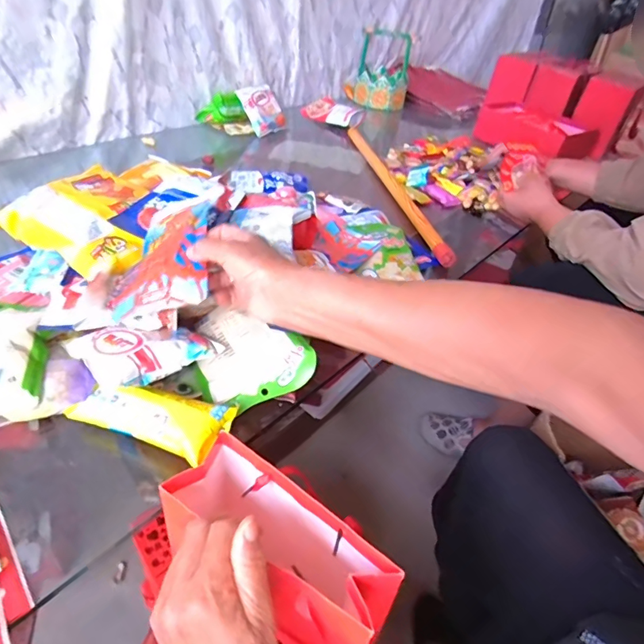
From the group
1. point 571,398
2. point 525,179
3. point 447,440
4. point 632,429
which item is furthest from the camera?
point 447,440

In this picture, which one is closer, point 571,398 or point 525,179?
point 571,398

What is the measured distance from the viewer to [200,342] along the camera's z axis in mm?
457

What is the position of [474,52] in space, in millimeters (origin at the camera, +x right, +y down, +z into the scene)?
(646, -1147, 1925)

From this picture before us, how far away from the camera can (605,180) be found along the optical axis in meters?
1.034

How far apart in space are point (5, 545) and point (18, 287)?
29.0 centimetres

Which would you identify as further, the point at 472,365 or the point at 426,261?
the point at 426,261

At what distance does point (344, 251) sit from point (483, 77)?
181.9 centimetres

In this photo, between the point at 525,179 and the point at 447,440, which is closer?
the point at 525,179

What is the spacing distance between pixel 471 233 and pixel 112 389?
1.447 meters

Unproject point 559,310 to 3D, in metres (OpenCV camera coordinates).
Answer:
(0.153, -0.007, 0.292)

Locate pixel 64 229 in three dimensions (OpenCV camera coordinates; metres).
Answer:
(-0.298, -0.107, 0.523)

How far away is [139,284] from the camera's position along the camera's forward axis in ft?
1.421

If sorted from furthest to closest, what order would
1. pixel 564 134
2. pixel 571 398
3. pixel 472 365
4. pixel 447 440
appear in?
pixel 564 134, pixel 447 440, pixel 472 365, pixel 571 398

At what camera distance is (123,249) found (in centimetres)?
51.7

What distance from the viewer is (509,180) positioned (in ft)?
3.018

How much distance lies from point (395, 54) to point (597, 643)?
163.0 cm

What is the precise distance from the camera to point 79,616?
28.30 inches

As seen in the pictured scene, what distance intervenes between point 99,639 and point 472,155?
1.243 m

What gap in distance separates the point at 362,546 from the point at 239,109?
3.491 feet

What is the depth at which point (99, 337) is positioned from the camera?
0.458 m

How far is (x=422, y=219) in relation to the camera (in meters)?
0.828

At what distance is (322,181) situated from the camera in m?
1.067
